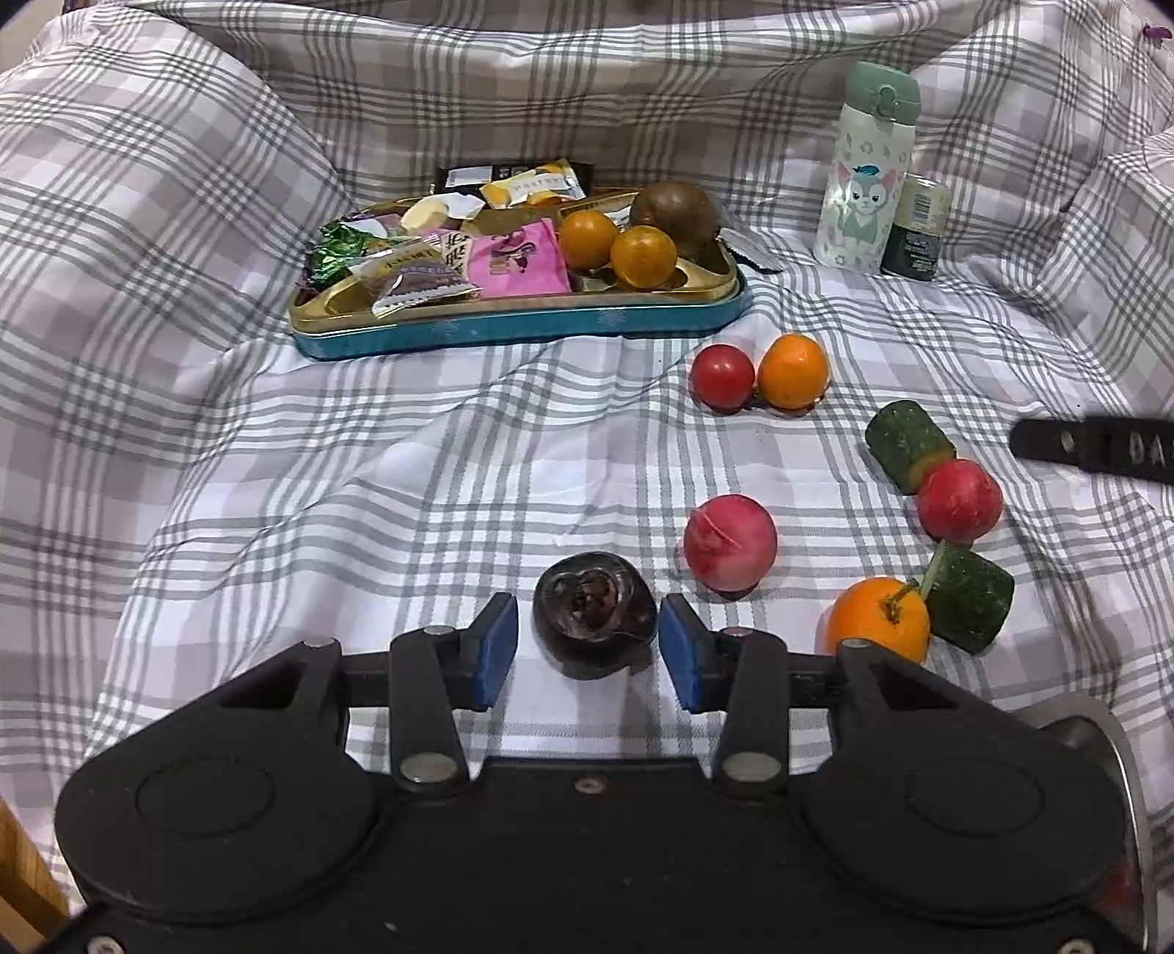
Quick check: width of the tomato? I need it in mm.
Approximately 35 millimeters
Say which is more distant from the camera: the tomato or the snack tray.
The snack tray
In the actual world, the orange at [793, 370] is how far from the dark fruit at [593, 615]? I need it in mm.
Approximately 168 millimeters
